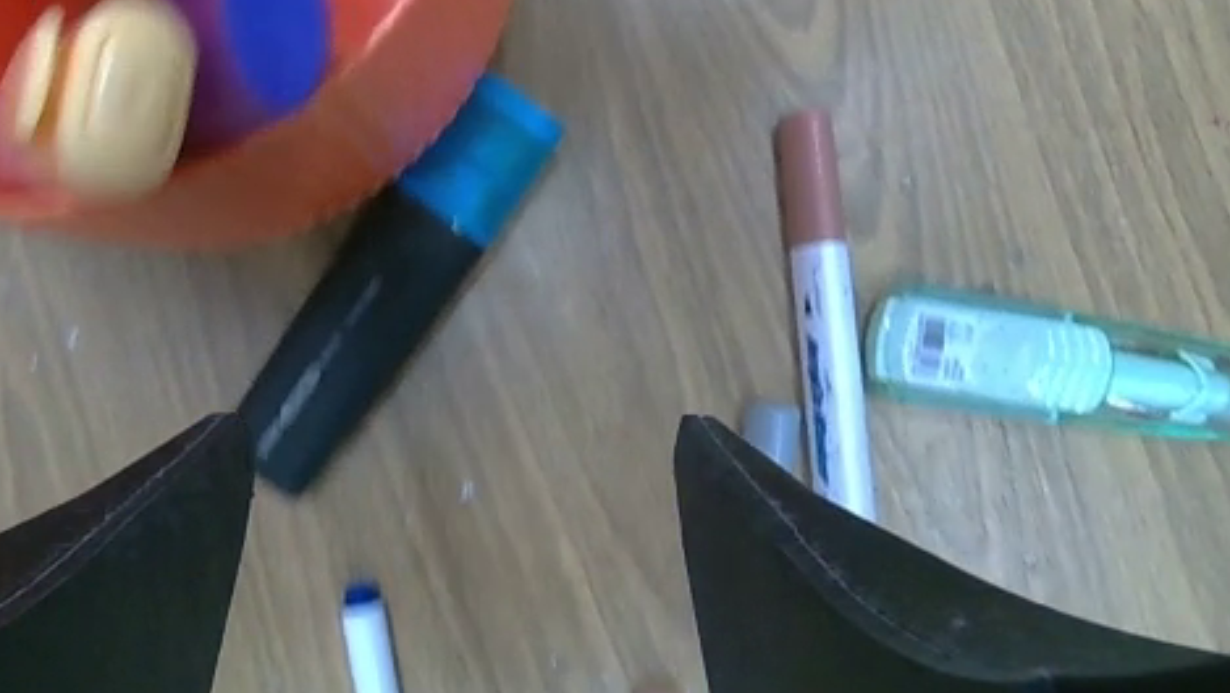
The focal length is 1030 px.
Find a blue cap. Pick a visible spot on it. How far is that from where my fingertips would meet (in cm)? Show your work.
Where the fingertips would meet: at (461, 441), depth ≈ 14.9 cm
Blue cap: at (473, 179), depth ≈ 22.7 cm
Forward = object depth - fingertip depth = 22.7 - 14.9 = 7.8 cm
Right of the fingertips ≈ -0.1 cm
Down from the fingertips ≈ -4.8 cm
Straight-line distance = √(forward² + right² + down²) = √(7.8² + (-0.1)² + (-4.8)²) = 9.2 cm
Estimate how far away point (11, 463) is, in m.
0.250
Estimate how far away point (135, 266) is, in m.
0.250
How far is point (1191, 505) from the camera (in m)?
0.229
